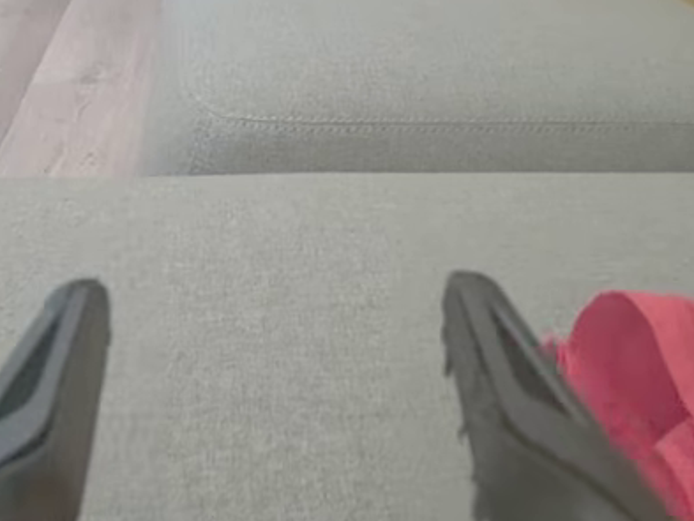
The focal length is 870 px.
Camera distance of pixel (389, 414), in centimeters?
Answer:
~29.4 centimeters.
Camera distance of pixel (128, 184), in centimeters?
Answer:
~45.2 centimeters.
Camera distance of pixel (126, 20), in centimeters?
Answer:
~186.6 centimeters.
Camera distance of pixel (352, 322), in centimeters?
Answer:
~33.6 centimeters.
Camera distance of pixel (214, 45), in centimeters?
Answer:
~71.4 centimeters.
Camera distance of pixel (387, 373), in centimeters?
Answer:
~31.1 centimeters.
